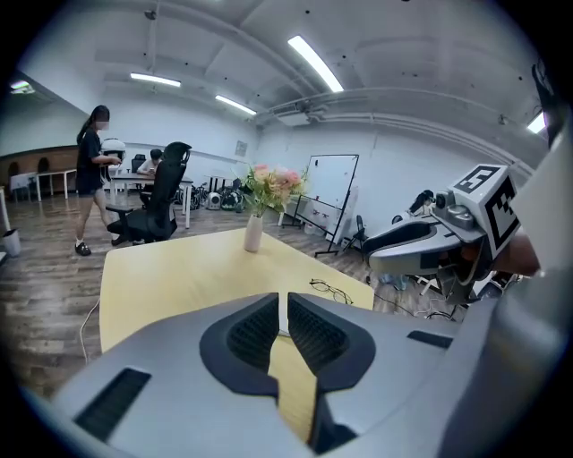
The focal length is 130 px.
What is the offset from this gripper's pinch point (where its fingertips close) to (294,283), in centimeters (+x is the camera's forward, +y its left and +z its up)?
(26.1, -1.5, -10.6)

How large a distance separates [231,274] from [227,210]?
3376 mm

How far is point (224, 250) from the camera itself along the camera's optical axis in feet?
1.460

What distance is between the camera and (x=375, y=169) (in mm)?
2601

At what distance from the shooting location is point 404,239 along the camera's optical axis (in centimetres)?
15.6

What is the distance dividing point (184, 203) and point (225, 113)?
3.785 metres

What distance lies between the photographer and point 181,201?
2814mm

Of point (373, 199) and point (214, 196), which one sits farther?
point (214, 196)

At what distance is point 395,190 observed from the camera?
7.739 ft

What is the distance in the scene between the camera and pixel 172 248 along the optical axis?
36.3 cm

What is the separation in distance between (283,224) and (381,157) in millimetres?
2821

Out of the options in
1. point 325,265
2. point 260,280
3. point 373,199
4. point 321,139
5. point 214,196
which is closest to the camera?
point 260,280

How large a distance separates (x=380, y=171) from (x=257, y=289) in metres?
3.398

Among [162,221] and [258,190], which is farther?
[162,221]

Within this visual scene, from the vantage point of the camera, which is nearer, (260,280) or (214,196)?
(260,280)

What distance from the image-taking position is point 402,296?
1.631m

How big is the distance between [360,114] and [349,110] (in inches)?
15.61

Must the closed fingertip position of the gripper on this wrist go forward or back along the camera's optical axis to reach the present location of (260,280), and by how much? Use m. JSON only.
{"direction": "forward", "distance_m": 0.241}

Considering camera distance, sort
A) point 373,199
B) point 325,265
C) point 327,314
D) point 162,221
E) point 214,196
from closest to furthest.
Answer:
1. point 327,314
2. point 325,265
3. point 162,221
4. point 373,199
5. point 214,196

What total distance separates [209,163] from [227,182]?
959mm

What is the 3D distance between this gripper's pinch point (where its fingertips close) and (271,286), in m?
0.253

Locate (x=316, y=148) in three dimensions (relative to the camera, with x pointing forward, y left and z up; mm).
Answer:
(3510, -867, 2234)

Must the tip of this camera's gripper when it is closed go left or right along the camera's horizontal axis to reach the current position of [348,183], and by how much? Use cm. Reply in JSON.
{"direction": "right", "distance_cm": 100.3}

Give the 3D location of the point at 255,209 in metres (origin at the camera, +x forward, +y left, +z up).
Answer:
(0.413, 0.094, 0.055)

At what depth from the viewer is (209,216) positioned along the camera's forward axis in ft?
8.776

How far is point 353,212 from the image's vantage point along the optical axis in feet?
9.791

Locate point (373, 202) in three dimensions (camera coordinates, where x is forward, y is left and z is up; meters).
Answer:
(2.668, -1.928, 0.545)
